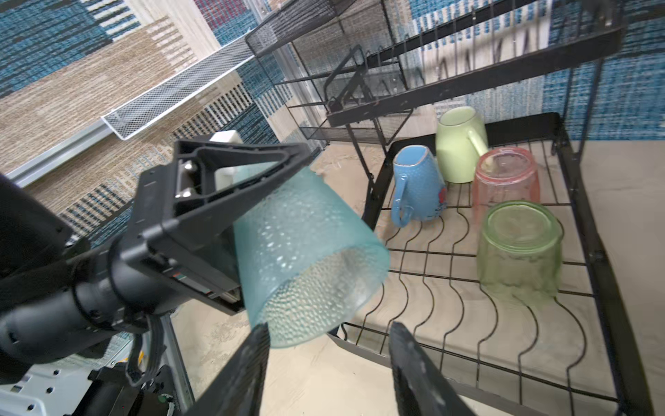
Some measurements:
(1) Where along the depth axis is the pale green mug at pixel (460, 130), counting from the camera (metres)? A rough figure will do.
Solution: 0.38m
(2) What's the distance to the translucent pink tumbler at pixel (506, 169) from the camera position (metres)? A rough figure will do.
Solution: 0.30m
(3) Which sits closer to the camera, the light blue mug at pixel (419, 202) or the racked green tumbler at pixel (518, 260), in this frame?
Solution: The racked green tumbler
(4) 0.05m of clearance, enough for the light blue mug at pixel (419, 202)?
Solution: No
